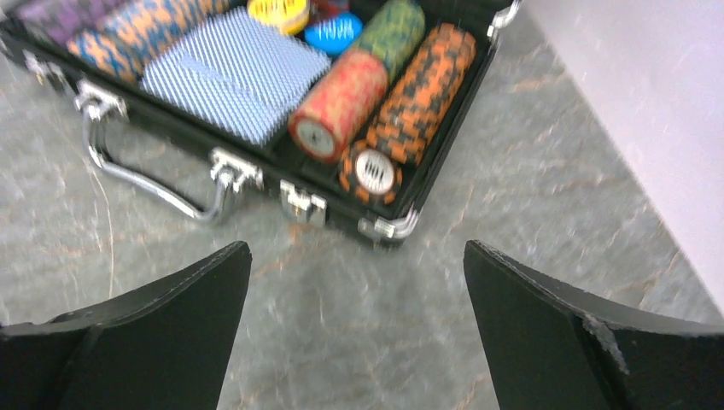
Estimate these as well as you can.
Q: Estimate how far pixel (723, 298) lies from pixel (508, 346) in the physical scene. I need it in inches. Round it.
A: Around 9 inches, point to point.
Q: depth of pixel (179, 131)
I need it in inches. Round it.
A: Approximately 8 inches.
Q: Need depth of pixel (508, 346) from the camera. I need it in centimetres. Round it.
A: Close to 11 centimetres.
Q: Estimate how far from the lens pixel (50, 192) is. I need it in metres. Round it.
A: 0.22 metres or so.
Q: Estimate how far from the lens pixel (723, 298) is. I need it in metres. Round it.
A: 0.24 metres from the camera.
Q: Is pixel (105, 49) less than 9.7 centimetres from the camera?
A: No.
